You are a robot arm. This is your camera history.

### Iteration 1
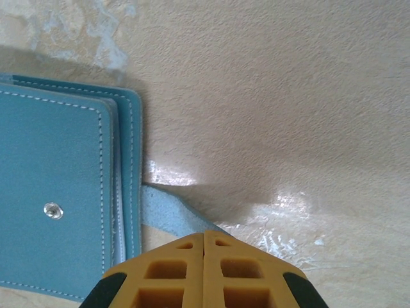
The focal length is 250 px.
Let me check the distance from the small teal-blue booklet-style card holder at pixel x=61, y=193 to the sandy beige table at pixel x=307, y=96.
The distance from the small teal-blue booklet-style card holder at pixel x=61, y=193 to the sandy beige table at pixel x=307, y=96 is 4.1 inches.

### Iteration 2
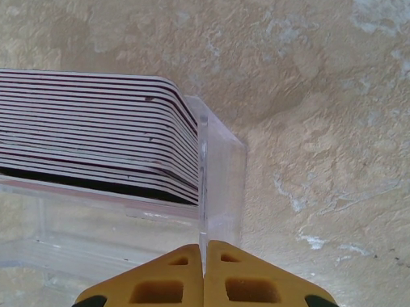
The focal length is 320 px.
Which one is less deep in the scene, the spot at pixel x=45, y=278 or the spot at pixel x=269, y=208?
From the camera's viewpoint, the closer of the spot at pixel x=45, y=278 and the spot at pixel x=269, y=208 is the spot at pixel x=269, y=208.
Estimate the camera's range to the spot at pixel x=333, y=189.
Measured from the camera, the spot at pixel x=333, y=189 is 5.1 inches away.

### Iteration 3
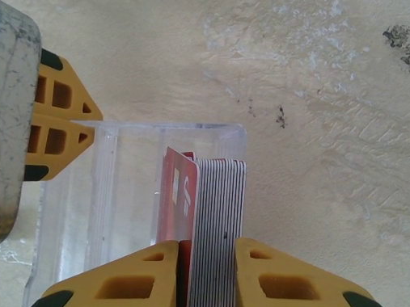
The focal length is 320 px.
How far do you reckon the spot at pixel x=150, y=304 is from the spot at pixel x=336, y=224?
The distance of the spot at pixel x=150, y=304 from the spot at pixel x=336, y=224 is about 5.1 inches.

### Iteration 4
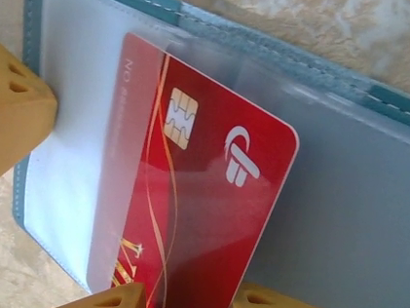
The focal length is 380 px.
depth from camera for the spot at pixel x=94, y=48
From where the picture was taken, the spot at pixel x=94, y=48 is about 4.1 inches away.
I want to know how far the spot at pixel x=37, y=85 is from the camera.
Along the camera's viewing axis, the spot at pixel x=37, y=85 is 4.4 inches out.
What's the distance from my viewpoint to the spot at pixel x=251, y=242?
The spot at pixel x=251, y=242 is at a depth of 2.9 inches.
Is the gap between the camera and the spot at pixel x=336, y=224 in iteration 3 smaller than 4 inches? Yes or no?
no
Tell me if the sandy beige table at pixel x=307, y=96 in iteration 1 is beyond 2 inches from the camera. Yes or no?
yes
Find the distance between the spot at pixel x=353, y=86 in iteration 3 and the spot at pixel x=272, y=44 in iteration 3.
The spot at pixel x=353, y=86 in iteration 3 and the spot at pixel x=272, y=44 in iteration 3 are 2.0 inches apart.
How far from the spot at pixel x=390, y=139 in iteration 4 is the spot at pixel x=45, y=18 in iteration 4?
The direct distance between the spot at pixel x=45, y=18 in iteration 4 and the spot at pixel x=390, y=139 in iteration 4 works out to 3.9 inches.
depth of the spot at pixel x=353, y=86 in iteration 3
The camera is separated from the spot at pixel x=353, y=86 in iteration 3 by 6.5 inches.
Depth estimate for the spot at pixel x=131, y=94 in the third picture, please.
The depth of the spot at pixel x=131, y=94 in the third picture is 7.6 inches.
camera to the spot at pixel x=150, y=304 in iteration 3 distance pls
The camera sees the spot at pixel x=150, y=304 in iteration 3 at a depth of 2.4 inches.
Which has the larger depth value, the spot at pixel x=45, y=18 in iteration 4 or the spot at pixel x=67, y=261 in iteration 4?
Of the pair the spot at pixel x=45, y=18 in iteration 4 and the spot at pixel x=67, y=261 in iteration 4, the one farther out is the spot at pixel x=67, y=261 in iteration 4.
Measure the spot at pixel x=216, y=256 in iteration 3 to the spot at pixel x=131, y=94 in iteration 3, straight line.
distance from the spot at pixel x=216, y=256 in iteration 3 to the spot at pixel x=131, y=94 in iteration 3 is roughly 5.3 inches
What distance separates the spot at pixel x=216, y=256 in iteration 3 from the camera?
The camera sees the spot at pixel x=216, y=256 in iteration 3 at a depth of 3.4 inches.
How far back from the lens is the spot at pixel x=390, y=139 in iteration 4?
From the lens, the spot at pixel x=390, y=139 in iteration 4 is about 2.9 inches away.
